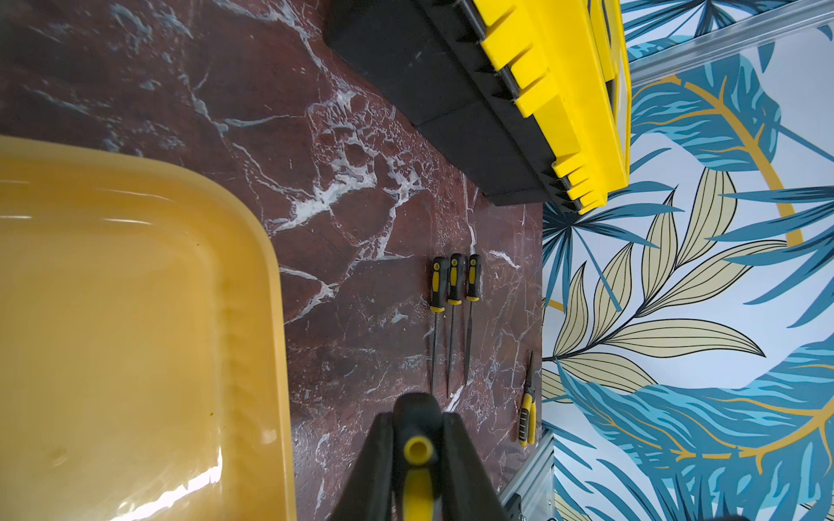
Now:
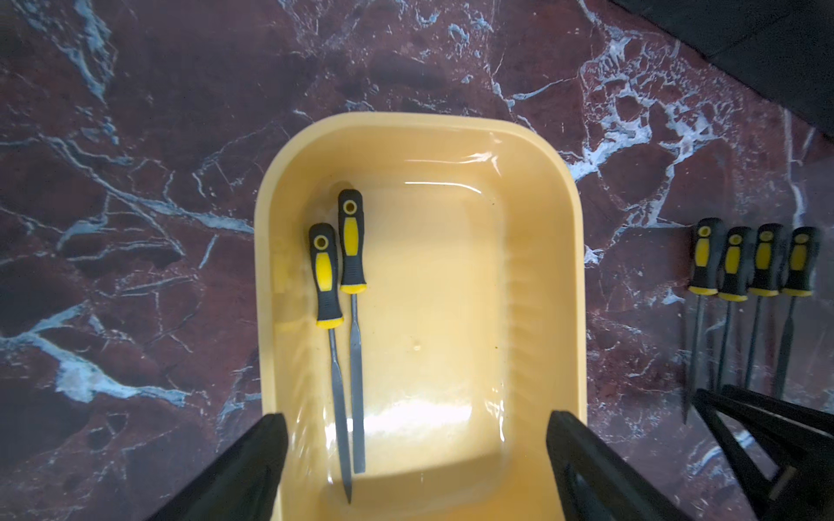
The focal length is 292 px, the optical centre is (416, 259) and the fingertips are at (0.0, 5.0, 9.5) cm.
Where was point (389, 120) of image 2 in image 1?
out of view
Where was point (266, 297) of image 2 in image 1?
out of view
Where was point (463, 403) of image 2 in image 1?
[156, 501]
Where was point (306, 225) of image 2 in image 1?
out of view
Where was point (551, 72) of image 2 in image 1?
[275, 104]
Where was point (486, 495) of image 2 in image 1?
out of view
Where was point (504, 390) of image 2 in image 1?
[223, 460]
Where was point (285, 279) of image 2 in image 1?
out of view
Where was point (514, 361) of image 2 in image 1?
[235, 424]
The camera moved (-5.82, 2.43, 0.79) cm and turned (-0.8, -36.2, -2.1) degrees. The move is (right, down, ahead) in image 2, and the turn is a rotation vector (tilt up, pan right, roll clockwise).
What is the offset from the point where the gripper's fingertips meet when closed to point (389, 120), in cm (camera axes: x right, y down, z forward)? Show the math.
Same point in image 1: out of view, so can't triangulate
Estimated depth: about 13.6 cm
Right of the camera: about -1.3 cm
Down from the camera: about -6.1 cm
Offset = (right, down, depth) - fingertips = (-1.3, -6.1, 13.6) - (0.0, 5.0, 9.5) = (-1.3, -11.1, 4.1) cm
Between the fingers? no
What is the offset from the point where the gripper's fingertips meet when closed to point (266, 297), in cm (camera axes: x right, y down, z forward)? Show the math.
Same point in image 1: out of view, so can't triangulate
Estimated depth: about 12.6 cm
Right of the camera = (x - centre x) * depth / focal length = (266 - 416) * 12.6 / 292 = -6.5 cm
Down from the camera = (y - centre y) * depth / focal length = (297 - 259) * 12.6 / 292 = 1.6 cm
Offset = (right, down, depth) - fingertips = (-6.5, 1.6, 12.6) - (0.0, 5.0, 9.5) = (-6.5, -3.4, 3.1) cm
Between the fingers? no
